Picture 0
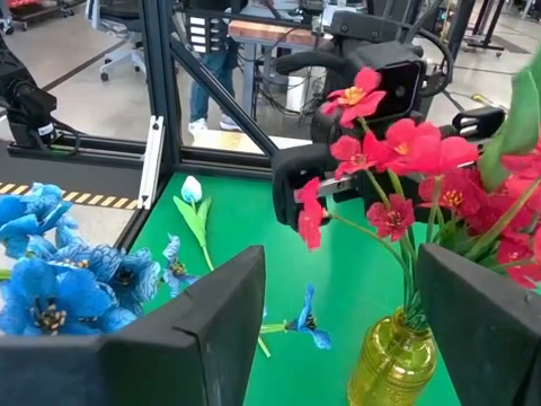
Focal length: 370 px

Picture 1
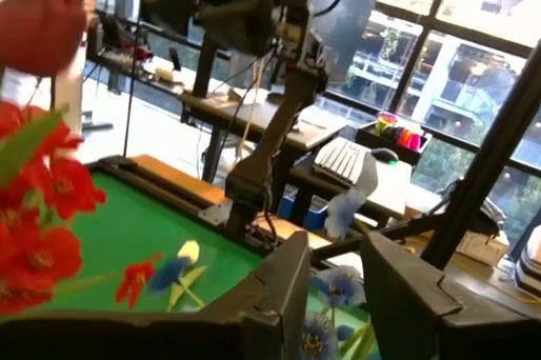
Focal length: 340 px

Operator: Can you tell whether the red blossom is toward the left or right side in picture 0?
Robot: right
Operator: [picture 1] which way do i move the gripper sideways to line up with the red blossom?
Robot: left
